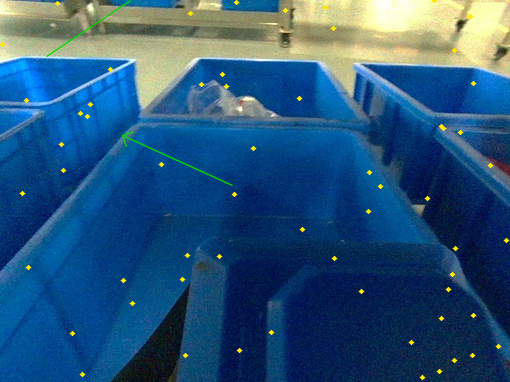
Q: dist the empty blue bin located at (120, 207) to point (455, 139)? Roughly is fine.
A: 44 cm
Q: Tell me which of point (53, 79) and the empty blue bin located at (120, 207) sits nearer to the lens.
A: the empty blue bin located at (120, 207)
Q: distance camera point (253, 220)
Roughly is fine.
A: 52 cm
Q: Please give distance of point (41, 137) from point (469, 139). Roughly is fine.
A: 63 cm
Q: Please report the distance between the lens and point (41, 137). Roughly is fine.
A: 48 cm
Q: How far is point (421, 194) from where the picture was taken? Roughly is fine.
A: 53 cm
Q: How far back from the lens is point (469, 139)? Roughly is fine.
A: 47 cm
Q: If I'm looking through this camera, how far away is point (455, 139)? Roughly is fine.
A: 43 cm
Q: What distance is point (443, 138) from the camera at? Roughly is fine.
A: 44 cm
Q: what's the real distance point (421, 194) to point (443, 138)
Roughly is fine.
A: 11 cm
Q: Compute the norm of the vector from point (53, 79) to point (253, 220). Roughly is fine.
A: 74 cm
